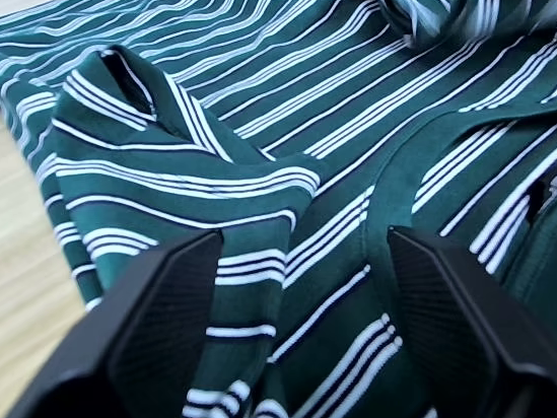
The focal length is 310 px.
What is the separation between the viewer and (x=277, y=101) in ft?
0.629

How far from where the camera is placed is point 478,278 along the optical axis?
0.204 feet

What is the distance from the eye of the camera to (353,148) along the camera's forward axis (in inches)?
6.33

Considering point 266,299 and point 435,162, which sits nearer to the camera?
point 266,299

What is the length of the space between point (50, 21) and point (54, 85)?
134 mm

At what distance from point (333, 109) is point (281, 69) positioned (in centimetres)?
5.6

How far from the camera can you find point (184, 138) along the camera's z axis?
159 millimetres

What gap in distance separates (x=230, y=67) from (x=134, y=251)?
155 mm

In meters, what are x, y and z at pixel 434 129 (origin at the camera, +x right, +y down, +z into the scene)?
(0.083, -0.042, 0.165)

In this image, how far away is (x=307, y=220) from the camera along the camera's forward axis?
0.132 metres

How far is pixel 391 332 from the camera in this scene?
102 millimetres

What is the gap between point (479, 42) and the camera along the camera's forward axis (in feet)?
0.732

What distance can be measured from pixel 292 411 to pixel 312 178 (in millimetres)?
91

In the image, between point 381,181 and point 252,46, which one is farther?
point 252,46

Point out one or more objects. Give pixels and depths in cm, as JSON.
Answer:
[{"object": "striped cloth", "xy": [282, 135], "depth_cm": 17.2}]

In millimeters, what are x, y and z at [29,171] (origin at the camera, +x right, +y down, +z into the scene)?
(-127, -19, 159)

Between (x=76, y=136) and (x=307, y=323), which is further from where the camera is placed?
(x=76, y=136)

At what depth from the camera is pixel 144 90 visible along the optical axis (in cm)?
17.0
